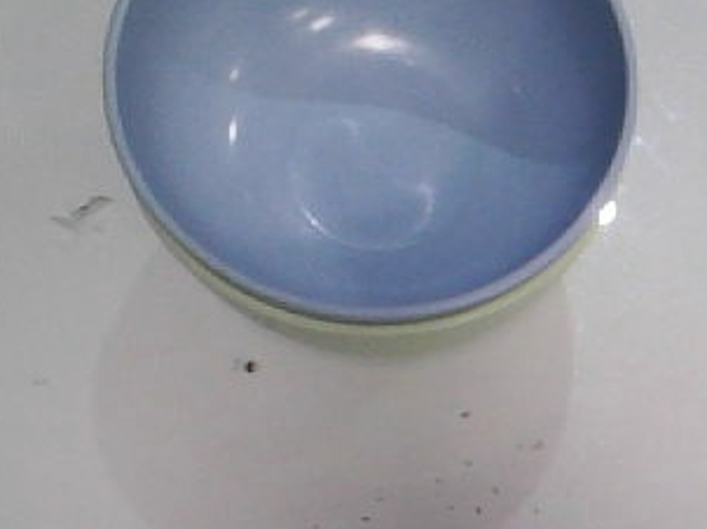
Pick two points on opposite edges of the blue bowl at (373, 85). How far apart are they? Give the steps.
Actual span ≈ 13.4 cm
Edge pixels: (106, 94), (630, 94)
Apparent span = 630 − 106 = 524 px
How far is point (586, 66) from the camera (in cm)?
32.3
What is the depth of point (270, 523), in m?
0.323
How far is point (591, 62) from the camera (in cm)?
32.1
